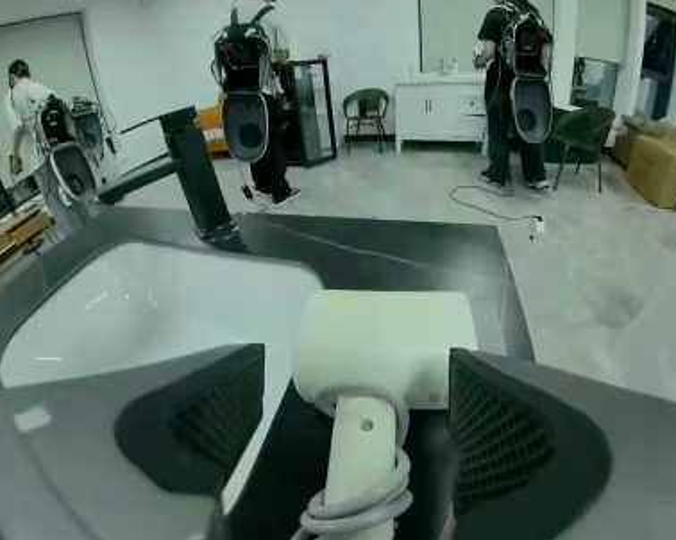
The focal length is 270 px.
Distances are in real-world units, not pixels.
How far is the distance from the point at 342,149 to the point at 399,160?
84.6 centimetres

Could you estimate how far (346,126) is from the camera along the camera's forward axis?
311.6cm

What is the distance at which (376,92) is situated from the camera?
2.717 m

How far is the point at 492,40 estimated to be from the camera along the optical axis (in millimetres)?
1233

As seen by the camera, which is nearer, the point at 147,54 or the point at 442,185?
the point at 442,185

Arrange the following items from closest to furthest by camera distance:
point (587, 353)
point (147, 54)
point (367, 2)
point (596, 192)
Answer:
1. point (587, 353)
2. point (596, 192)
3. point (367, 2)
4. point (147, 54)

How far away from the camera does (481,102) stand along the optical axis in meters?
2.215

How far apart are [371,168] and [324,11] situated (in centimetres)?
211.1

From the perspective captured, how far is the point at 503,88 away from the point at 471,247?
191.6 centimetres

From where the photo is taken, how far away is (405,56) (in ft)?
8.045

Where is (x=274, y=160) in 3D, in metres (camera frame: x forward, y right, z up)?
(1.978, -0.509, 0.846)

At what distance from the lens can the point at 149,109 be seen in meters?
3.559

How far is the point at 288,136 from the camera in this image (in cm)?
259.2

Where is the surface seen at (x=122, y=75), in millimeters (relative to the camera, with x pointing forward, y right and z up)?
(2986, -3526, 2866)

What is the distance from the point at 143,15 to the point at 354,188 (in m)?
4.752

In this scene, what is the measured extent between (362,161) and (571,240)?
205.3 cm

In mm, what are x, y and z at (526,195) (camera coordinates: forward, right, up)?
(1776, 1479, 537)

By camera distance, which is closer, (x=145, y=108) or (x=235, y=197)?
(x=235, y=197)

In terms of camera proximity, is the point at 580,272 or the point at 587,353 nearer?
the point at 587,353

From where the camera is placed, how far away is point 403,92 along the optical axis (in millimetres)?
2314

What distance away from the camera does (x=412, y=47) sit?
235.6 centimetres

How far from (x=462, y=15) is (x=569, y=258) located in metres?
2.830

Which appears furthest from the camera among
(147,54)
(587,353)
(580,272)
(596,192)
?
(147,54)
